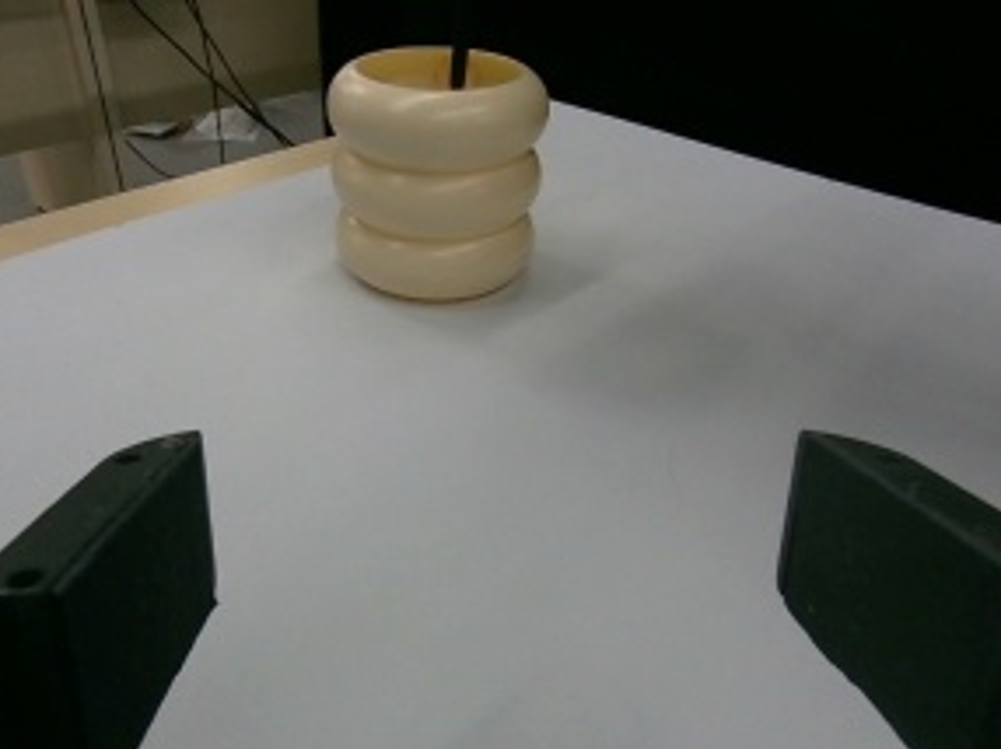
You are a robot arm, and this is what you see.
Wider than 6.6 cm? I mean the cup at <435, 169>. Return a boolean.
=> true
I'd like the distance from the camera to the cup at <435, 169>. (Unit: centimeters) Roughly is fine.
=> 33 cm
